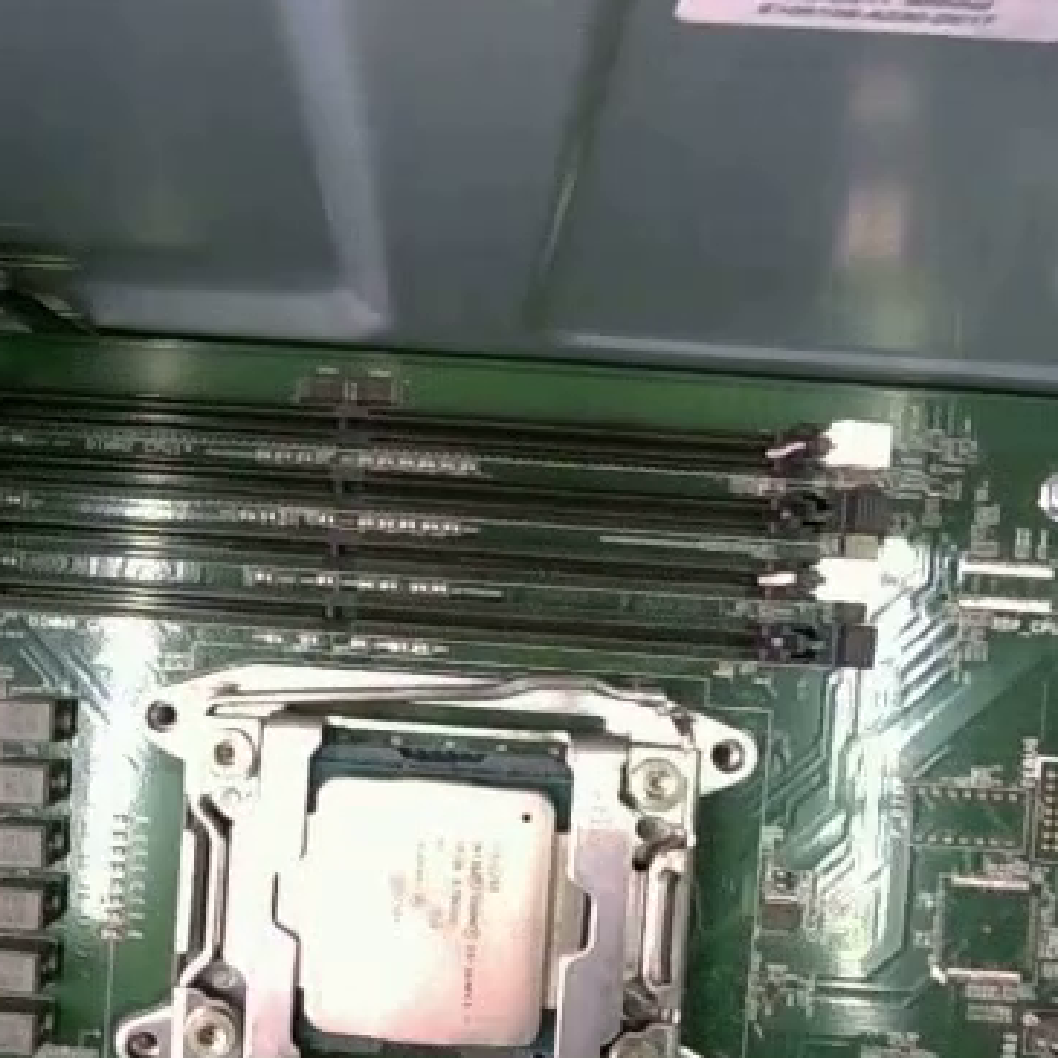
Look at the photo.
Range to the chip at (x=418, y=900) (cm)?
18.4cm
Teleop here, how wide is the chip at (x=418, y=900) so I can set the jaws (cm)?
4.2cm
